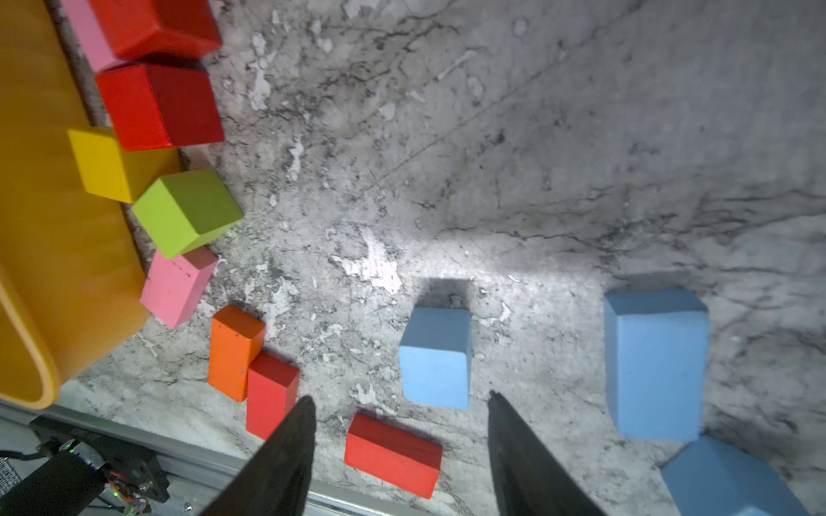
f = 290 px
**Question:** If I'm looking through this camera, how far away is the light-blue cube at <718, 482> (centimetres)?
**Answer:** 12.2 cm

**Question:** Find the left/right offset of the blue block at <434, 350> relative to the tips of the gripper. (Unit: centimetres)
**Answer:** 1.3 cm right

**Question:** Does the light-blue cube at <718, 482> appear on the right-hand side relative to the gripper?
**Answer:** Yes

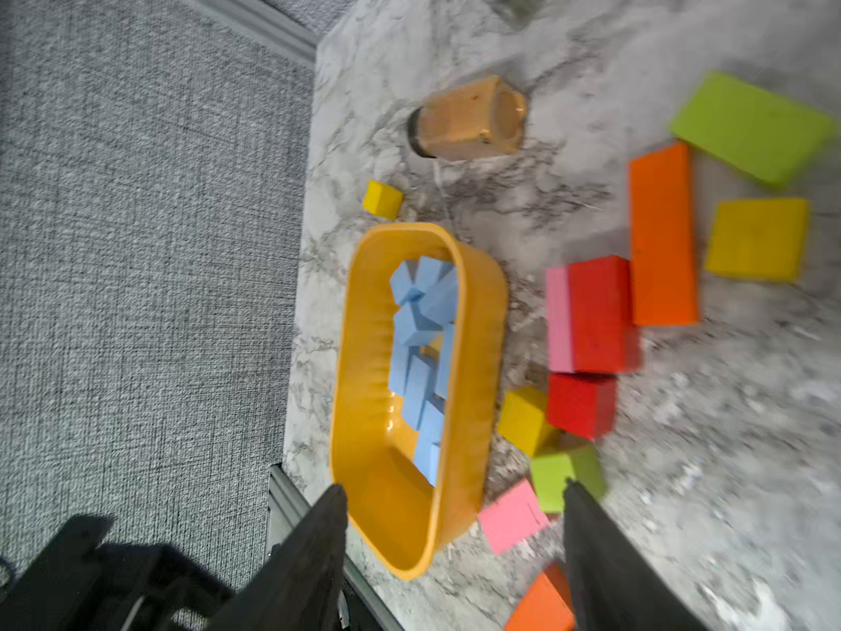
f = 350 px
**Question:** If I'm looking through this camera, how far away is the blue block at <403, 277> (centimetres)?
**Answer:** 33.6 cm

**Question:** Find the left/right offset of the yellow tray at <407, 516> relative to the tips of the gripper. (Unit: centimetres)
**Answer:** 4.5 cm left

**Question:** Does the matte light-blue rectangular block at <421, 382> appear on the right-hand side relative to the gripper?
**Answer:** No

